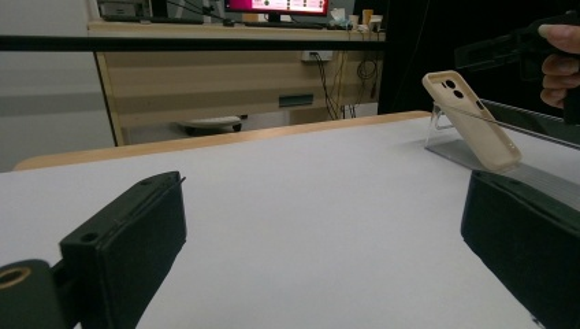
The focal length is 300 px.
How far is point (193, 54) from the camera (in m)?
1.319
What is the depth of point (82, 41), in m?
0.873
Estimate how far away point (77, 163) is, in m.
0.369
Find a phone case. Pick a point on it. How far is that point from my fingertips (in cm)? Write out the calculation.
Where the fingertips would meet: at (315, 184), depth ≈ 11.4 cm
Phone case: at (495, 151), depth ≈ 39.0 cm
Ahead = object depth − fingertip depth = 39.0 − 11.4 = 27.6 cm
Right of the fingertips ≈ 26.2 cm
Down from the fingertips ≈ -2.5 cm
Total distance = √(ahead² + right² + down²) = √(27.6² + 26.2² + (-2.5)²) = 38.1 cm
